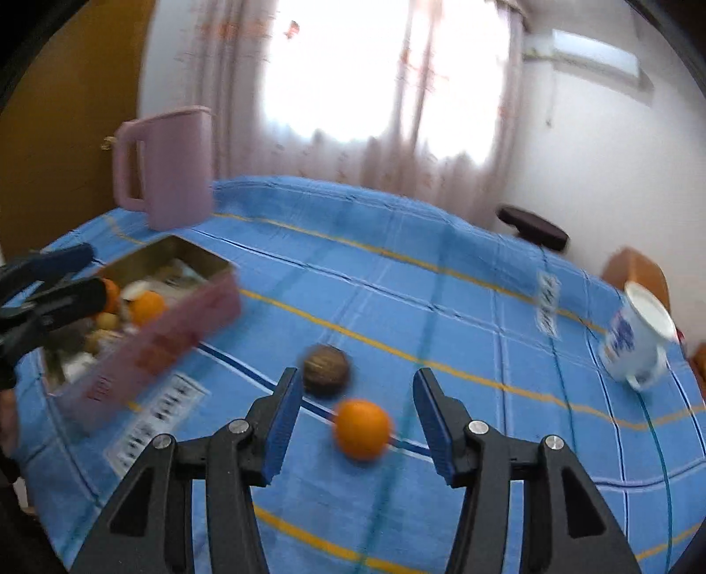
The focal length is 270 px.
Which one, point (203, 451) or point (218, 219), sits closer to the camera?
point (203, 451)

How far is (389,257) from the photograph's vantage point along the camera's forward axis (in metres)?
0.350

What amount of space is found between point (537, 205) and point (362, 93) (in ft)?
5.807

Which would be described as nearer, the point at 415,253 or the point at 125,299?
the point at 125,299

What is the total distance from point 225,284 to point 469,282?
280 mm

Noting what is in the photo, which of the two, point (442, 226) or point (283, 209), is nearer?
point (442, 226)

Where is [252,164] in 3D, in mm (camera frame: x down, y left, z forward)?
(-566, 420, 932)

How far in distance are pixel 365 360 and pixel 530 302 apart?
0.240 metres

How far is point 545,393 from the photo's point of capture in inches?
7.56

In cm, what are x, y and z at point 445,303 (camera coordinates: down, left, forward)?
(0.0, -9.7, 28.7)

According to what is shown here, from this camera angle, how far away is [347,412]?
0.479ft

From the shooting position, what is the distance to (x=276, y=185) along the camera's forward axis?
1.416 ft

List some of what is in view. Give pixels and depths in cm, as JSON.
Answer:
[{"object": "dark brown fruit", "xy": [326, 364], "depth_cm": 18.0}, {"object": "loose orange", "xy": [362, 429], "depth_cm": 13.8}]

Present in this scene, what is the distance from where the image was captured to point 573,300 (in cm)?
28.4

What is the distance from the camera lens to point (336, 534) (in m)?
0.106

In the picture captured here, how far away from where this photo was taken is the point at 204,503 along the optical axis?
0.340 ft

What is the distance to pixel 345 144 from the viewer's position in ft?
3.699

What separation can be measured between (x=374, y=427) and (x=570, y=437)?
176 mm
